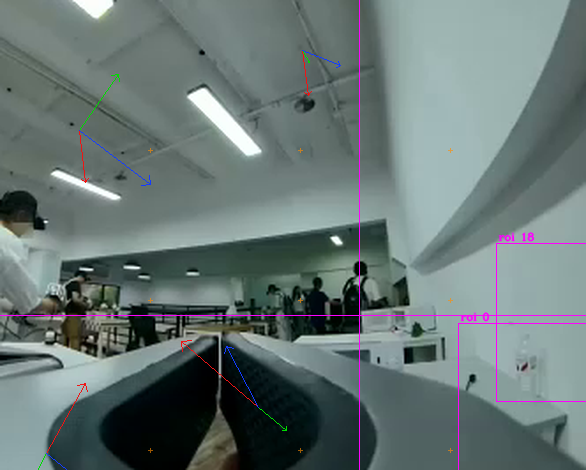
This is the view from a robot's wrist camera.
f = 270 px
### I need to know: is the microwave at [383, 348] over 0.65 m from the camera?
yes

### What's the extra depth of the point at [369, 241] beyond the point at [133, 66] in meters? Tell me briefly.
by 3.83 m

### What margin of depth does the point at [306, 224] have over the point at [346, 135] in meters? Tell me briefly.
Roughly 0.61 m farther from the camera.

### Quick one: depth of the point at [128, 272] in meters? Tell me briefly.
5.71 m, roughly.

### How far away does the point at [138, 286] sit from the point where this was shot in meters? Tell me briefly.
Approximately 5.63 m.

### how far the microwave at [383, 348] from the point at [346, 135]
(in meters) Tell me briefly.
2.81 m or so.

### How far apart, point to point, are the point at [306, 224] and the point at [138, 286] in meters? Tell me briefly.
My estimate is 4.42 m.

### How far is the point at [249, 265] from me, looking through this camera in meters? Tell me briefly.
The camera is 6.02 m from the point at [249, 265].

